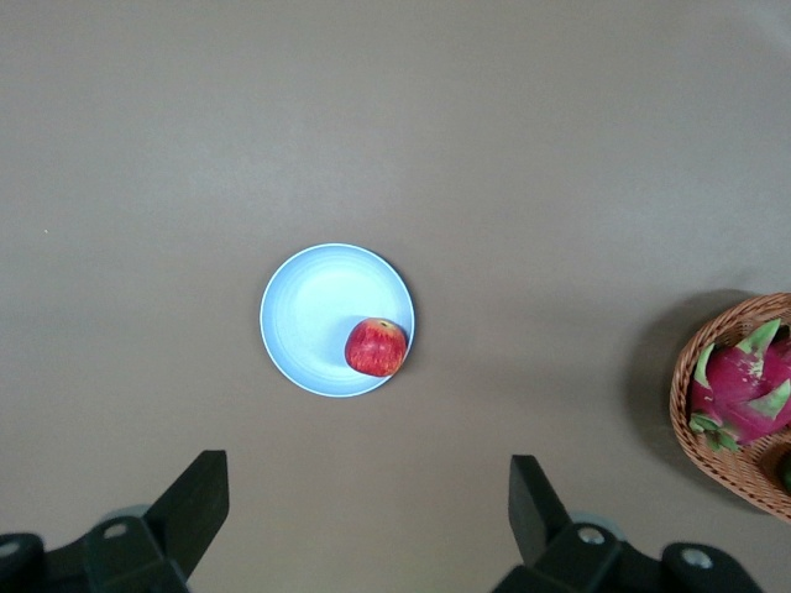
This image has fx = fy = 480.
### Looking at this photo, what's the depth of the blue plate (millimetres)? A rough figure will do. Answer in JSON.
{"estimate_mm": 624}

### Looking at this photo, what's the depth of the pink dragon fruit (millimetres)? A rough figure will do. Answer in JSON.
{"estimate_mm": 513}

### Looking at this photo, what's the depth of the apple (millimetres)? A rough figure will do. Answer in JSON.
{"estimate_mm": 570}

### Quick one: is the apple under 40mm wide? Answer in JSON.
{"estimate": false}

